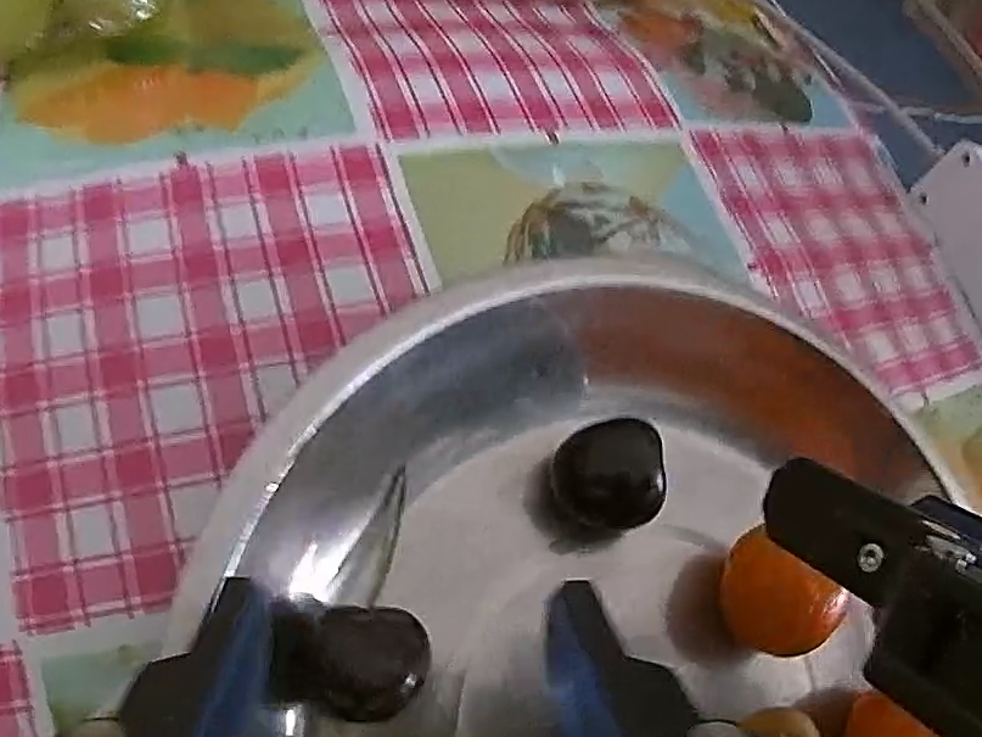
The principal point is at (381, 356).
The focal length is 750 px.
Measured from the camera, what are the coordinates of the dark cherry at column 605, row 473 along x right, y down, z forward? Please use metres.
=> 0.049, 0.018, 0.172
